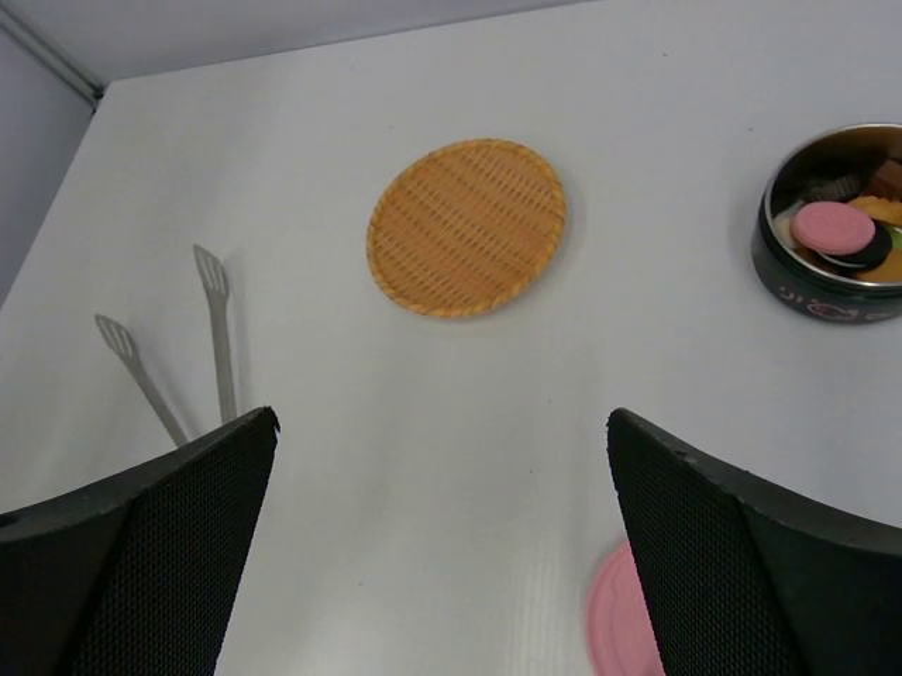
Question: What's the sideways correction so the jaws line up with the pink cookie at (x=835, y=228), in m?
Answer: From here, 0.245 m right.

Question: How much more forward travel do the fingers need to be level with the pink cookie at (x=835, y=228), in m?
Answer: 0.194 m from the fingertips.

